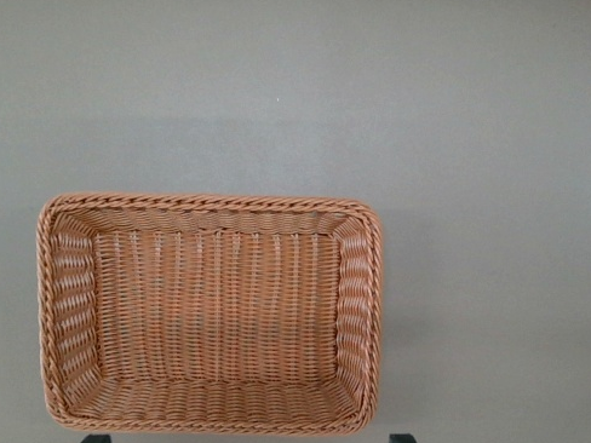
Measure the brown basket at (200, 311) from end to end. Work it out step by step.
Real span ≈ 33.5 cm
Endpoints: (40, 310), (379, 317)
Span in pixels = √((379 - 40)² + (317 - 310)²) = 339 px
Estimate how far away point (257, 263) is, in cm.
52.2
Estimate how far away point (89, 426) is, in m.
0.475
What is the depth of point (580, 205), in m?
0.525
